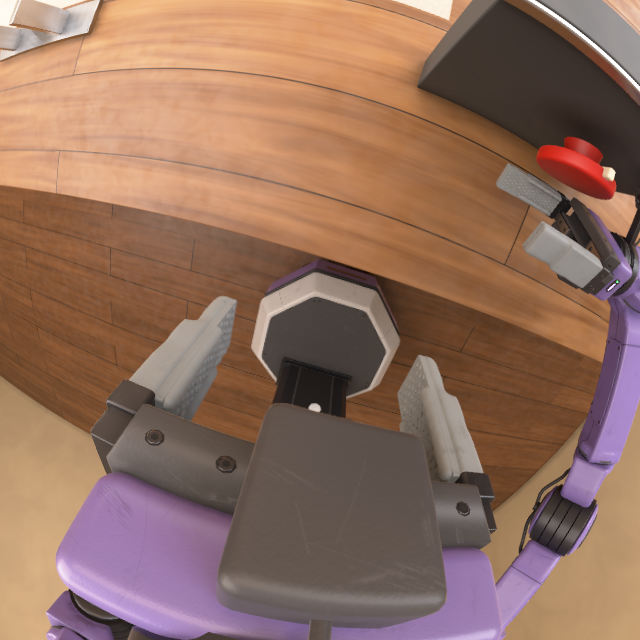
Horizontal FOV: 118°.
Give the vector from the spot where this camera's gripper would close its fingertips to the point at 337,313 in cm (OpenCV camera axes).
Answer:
(5.2, -3.5, 79.2)

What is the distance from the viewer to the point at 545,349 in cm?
121.5

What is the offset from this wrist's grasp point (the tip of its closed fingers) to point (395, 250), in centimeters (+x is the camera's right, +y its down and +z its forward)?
(10.0, -10.8, 24.1)

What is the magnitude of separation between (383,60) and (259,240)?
886 millimetres

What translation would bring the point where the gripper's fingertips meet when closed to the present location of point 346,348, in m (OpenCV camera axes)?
(0.085, 0.077, 0.846)

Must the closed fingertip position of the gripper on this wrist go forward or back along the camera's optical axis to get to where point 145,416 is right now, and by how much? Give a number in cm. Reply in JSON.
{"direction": "back", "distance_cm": 9.3}

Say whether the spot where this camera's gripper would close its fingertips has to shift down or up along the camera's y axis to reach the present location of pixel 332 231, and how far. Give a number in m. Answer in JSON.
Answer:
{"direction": "up", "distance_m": 0.131}

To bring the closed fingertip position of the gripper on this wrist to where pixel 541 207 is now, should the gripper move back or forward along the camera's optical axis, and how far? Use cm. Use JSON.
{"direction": "forward", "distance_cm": 10.0}

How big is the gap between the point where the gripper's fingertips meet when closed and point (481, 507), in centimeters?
10.7

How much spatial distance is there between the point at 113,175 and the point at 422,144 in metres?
0.452

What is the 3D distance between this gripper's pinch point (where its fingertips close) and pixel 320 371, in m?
0.896

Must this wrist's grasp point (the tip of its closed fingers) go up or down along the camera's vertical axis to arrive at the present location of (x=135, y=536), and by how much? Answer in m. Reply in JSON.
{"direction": "down", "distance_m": 0.024}

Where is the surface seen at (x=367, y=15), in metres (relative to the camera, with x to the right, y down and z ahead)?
(0.060, -0.384, 0.253)

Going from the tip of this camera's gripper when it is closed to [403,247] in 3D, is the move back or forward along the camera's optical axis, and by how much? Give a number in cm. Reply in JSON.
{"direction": "forward", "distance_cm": 23.8}

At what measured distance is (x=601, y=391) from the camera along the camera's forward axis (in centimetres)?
27.4

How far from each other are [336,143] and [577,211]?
290 mm

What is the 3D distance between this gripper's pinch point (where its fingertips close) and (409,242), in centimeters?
28.8

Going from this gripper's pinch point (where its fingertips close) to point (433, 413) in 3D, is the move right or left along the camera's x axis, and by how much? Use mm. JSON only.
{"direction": "right", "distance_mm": 44}

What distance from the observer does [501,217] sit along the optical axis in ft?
1.180

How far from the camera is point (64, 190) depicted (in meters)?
0.382
